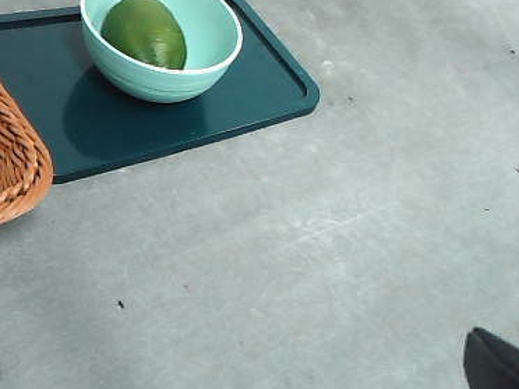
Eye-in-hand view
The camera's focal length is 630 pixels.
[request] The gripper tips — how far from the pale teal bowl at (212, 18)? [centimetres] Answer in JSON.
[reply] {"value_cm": 41.5}
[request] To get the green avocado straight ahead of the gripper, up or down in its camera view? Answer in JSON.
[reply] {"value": "up"}
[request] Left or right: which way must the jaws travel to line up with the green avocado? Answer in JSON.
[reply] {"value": "left"}
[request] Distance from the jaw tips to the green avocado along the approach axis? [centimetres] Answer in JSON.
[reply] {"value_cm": 36.6}
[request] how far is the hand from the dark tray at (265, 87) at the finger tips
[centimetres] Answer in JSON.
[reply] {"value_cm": 43.7}
